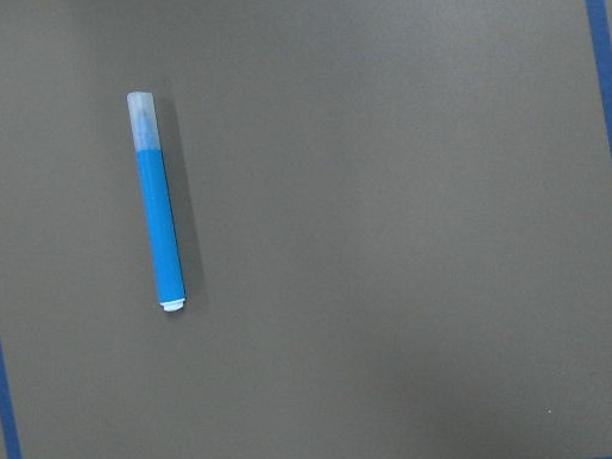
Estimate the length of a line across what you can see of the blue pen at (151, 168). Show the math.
Physical size ≈ 13.4 cm
Endpoints: (139, 92), (174, 311)
Size in the image = √((174 − 139)² + (311 − 92)²) = 222 px
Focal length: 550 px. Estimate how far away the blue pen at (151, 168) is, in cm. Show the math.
Distance = focal length × physical size ÷ size in the image = 550 × 13.4 ÷ 222 = 33.2 cm
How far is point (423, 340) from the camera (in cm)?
32.1
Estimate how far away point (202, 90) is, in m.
0.34
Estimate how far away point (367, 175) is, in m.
0.33
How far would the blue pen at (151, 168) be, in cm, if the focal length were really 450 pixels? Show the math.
Distance = focal length × physical size ÷ size in the image = 450 × 13.4 ÷ 222 = 27.2 cm
